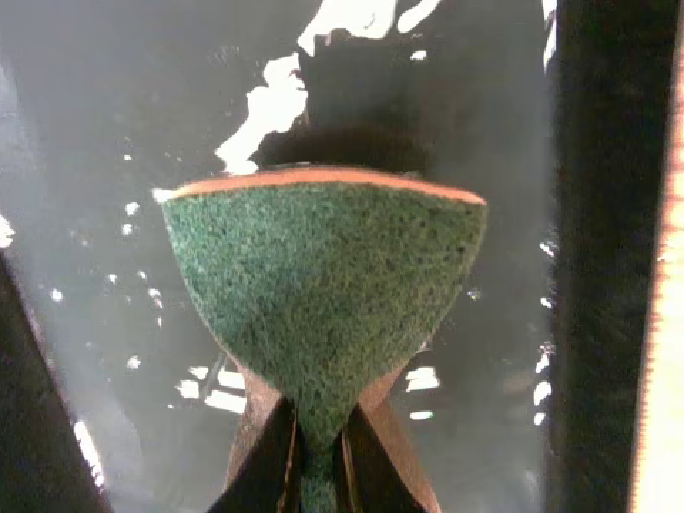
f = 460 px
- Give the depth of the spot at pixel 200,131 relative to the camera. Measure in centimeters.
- 13.0 cm.
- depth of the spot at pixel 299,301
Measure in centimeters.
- 7.6 cm.
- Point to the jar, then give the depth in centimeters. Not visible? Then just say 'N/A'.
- N/A
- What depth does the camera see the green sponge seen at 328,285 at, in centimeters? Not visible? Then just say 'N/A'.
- 7.6 cm.
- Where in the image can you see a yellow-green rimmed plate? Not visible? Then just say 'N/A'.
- N/A
